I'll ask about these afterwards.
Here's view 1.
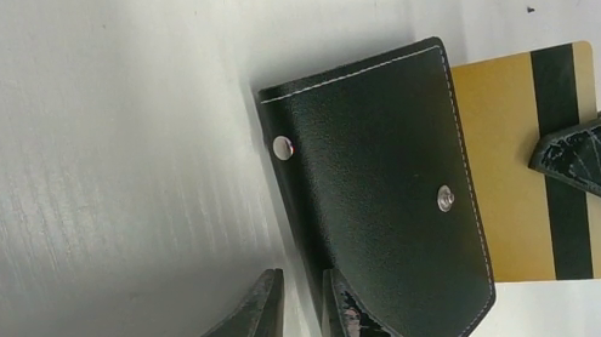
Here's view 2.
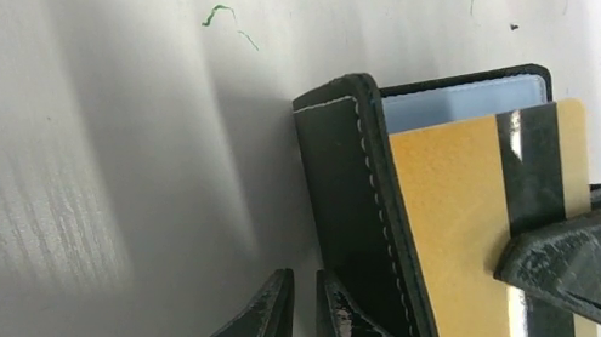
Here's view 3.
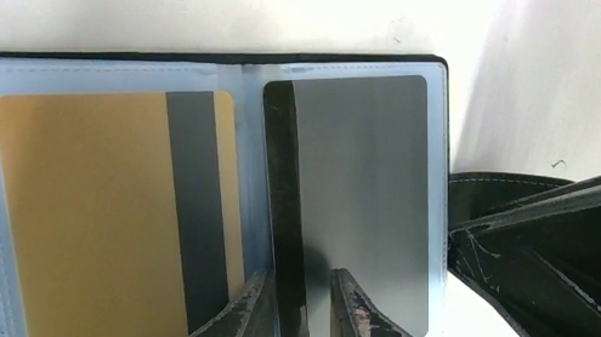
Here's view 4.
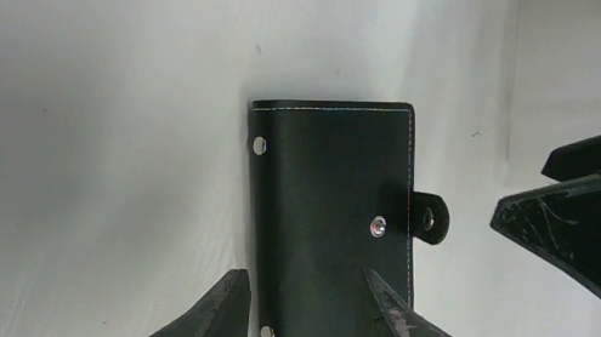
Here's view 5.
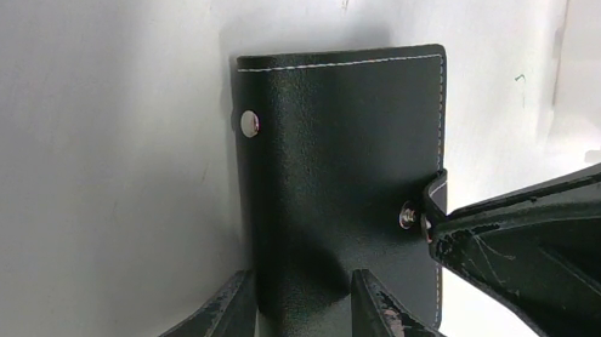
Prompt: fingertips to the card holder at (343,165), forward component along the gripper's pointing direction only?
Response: Around 2.5 cm to go.

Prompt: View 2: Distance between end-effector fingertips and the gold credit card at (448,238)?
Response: My estimate: 4.9 cm.

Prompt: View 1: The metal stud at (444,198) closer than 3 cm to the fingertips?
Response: no

